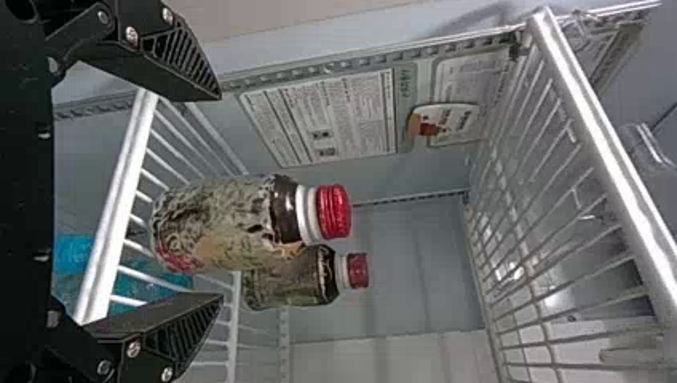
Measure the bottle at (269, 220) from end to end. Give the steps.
True size ≈ 13.0 cm
Opposite edges: (151, 230), (350, 214)
Apparent size = √((350 − 151)² + (230 − 214)²) = 200 px
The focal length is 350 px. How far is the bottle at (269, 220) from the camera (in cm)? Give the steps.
Distance from the camera = focal length × true size / apparent size = 350 × 13.0 / 200 = 22.8 cm
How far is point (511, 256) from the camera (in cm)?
35.8
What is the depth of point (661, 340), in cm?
38.0
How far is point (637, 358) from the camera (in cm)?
38.8
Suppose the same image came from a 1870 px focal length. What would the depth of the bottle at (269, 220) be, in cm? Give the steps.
Distance from the camera = focal length × true size / apparent size = 1870 × 13.0 / 200 = 121.5 cm
